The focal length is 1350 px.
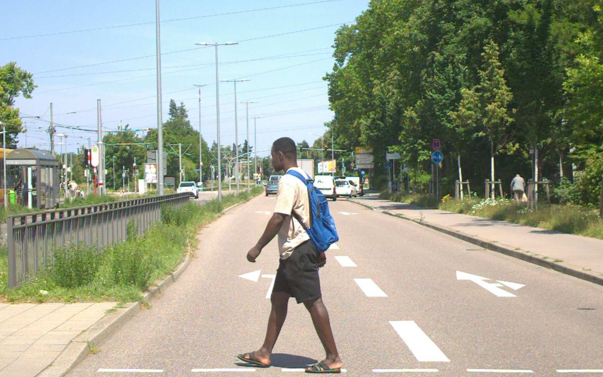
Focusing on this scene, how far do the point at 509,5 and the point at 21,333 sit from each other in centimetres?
4920

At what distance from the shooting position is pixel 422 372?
10393 mm

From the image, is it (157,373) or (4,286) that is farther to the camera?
(4,286)

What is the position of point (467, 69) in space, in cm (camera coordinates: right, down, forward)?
(733, -520, 5946)

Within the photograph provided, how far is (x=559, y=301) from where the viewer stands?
16.5 meters

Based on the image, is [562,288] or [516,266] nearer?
[562,288]

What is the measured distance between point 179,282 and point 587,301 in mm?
5567

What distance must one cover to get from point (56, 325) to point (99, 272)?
3.32 metres

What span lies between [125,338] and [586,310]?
5556 mm

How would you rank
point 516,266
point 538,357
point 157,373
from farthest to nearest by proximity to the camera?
1. point 516,266
2. point 538,357
3. point 157,373

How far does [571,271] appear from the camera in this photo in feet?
71.3

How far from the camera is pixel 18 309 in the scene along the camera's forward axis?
14.4 m

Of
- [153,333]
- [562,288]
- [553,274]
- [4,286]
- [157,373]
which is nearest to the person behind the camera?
[157,373]

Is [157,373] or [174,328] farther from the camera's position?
[174,328]

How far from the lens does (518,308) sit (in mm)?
15582

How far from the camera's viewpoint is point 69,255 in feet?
52.3

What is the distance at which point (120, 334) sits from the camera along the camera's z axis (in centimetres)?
1258

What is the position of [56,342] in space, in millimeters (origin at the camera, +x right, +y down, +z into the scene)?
(-2085, 1297, 11431)

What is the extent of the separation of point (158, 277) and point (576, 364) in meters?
6.69

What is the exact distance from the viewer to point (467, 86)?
196 ft

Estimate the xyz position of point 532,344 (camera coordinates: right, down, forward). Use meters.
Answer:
(2.11, 1.41, 12.26)

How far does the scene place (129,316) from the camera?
44.3 ft

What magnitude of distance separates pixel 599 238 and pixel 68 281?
16.5 meters
